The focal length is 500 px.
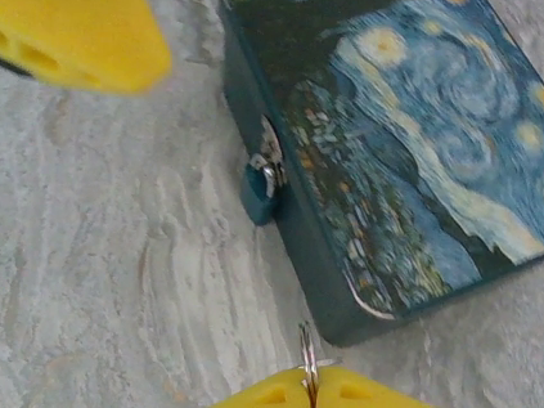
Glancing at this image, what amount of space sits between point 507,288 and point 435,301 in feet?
0.355

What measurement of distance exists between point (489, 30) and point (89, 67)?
0.624ft

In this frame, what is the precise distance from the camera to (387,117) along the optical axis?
8.17 inches

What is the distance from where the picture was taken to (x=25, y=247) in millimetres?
248

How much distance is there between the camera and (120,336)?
23.4 centimetres

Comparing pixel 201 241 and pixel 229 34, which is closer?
pixel 229 34

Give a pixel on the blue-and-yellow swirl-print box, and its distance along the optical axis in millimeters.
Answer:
(436, 113), 211 millimeters

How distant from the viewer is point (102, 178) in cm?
26.7

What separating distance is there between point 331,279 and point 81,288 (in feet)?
0.402

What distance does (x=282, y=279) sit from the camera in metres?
0.252

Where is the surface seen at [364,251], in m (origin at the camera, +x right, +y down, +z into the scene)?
(0.034, 0.017, 0.182)

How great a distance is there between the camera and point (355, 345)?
0.241m

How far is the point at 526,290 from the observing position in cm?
26.1

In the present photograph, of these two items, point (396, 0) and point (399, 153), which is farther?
point (396, 0)

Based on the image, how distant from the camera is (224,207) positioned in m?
0.266

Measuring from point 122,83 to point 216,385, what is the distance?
0.149 meters

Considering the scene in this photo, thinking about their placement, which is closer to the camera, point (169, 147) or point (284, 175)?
point (284, 175)

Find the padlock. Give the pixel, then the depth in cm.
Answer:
(261, 180), 23.9 cm

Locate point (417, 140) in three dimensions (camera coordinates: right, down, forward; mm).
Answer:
(60, -26, 204)
